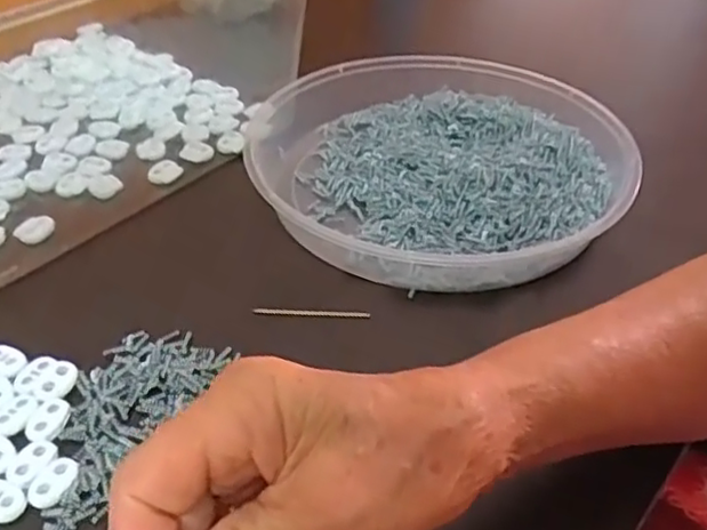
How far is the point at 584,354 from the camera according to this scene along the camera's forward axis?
0.779ft

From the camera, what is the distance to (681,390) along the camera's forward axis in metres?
0.256

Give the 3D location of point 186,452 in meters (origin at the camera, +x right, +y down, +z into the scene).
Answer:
(-0.046, 0.052, 0.196)

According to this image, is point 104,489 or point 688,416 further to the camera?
point 104,489

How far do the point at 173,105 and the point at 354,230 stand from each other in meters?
0.202

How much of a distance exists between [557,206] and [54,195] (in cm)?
31.3

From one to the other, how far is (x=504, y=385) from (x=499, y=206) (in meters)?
0.217

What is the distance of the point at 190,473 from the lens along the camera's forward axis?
0.195 meters

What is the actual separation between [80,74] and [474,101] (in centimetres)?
31.5

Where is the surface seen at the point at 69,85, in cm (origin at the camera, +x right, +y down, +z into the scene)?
(-22.5, -14.2, 56.3)

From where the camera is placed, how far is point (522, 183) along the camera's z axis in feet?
1.413

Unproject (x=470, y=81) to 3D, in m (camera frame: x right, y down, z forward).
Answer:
(0.085, -0.134, 0.522)

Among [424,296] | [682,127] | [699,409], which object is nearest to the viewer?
[699,409]

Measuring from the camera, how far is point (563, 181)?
1.415 ft

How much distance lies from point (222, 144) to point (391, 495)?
35.0cm

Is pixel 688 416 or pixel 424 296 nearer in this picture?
pixel 688 416

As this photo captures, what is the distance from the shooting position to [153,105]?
21.08 inches

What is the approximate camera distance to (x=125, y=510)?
191 millimetres

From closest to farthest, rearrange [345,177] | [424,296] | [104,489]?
[104,489]
[424,296]
[345,177]

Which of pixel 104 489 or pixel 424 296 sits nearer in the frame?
pixel 104 489

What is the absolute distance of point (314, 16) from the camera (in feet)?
2.823

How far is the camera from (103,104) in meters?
0.541

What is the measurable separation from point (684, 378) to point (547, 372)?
0.063m
